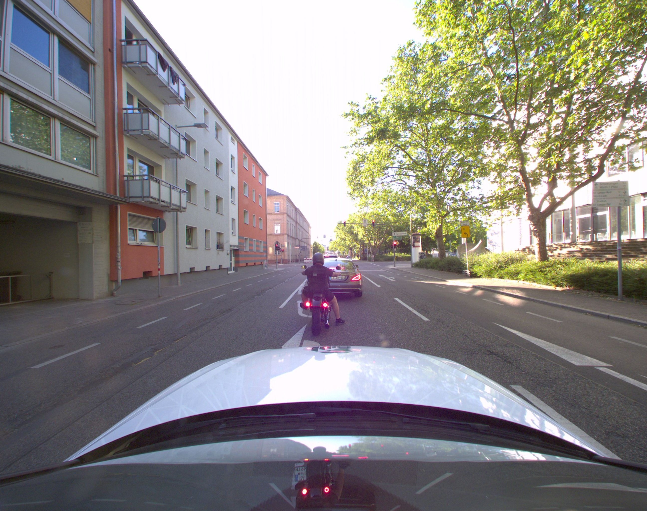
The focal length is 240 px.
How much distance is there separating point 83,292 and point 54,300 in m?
0.87

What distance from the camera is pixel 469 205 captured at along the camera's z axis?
18.7 meters

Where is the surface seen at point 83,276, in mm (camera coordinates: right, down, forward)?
(-8988, 798, 8888)

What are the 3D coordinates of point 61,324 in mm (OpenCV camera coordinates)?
(-6614, 1733, 6008)

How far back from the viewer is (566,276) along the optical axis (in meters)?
9.10

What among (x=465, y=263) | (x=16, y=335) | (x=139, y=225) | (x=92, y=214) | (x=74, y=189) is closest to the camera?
(x=16, y=335)

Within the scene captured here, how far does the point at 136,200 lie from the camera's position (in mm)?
9986

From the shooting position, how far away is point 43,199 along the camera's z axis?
7451 mm

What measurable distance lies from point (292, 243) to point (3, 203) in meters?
48.6

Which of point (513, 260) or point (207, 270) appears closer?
point (513, 260)

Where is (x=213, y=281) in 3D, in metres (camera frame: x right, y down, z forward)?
(-7.26, 1.71, 15.37)

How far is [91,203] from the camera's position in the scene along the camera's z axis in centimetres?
882

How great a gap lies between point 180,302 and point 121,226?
4298 mm

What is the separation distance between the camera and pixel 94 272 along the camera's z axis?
8910mm

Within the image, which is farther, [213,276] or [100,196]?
[213,276]

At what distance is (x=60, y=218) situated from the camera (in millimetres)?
8288

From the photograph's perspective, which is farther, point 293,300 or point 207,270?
point 207,270

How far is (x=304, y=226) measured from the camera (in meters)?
76.9

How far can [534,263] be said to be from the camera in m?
10.8

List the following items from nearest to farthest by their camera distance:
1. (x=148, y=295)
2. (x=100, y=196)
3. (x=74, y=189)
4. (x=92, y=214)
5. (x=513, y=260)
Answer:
1. (x=74, y=189)
2. (x=100, y=196)
3. (x=92, y=214)
4. (x=148, y=295)
5. (x=513, y=260)

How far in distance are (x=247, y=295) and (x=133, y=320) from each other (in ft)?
13.6

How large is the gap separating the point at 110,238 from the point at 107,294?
2124 millimetres

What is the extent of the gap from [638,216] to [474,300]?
68.7ft
